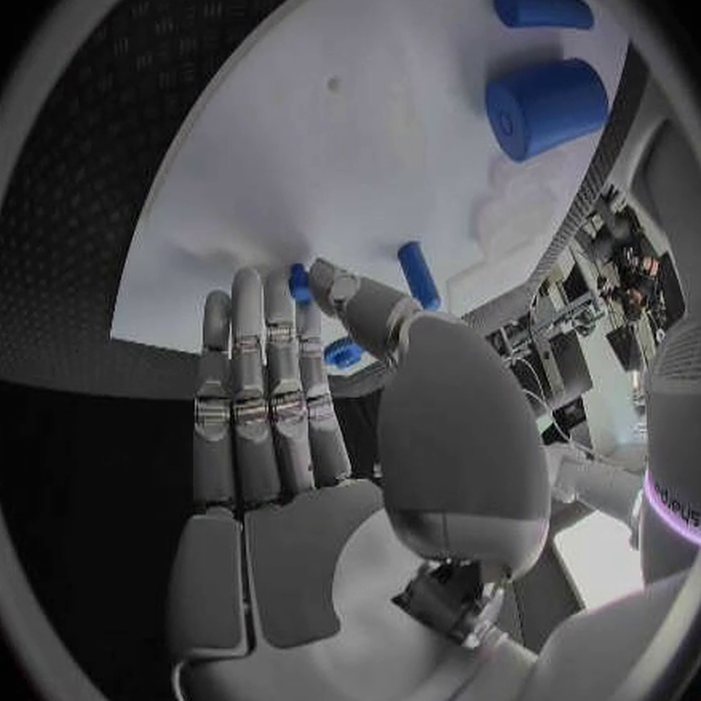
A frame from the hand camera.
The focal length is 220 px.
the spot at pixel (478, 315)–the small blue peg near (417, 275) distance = 34 cm.
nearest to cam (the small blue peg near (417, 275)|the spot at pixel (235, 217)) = The spot at pixel (235, 217).
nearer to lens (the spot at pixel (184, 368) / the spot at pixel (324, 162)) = The spot at pixel (324, 162).
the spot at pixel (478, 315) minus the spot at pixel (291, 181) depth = 31 cm.
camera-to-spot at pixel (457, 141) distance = 8 cm.
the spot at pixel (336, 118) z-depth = 6 cm.
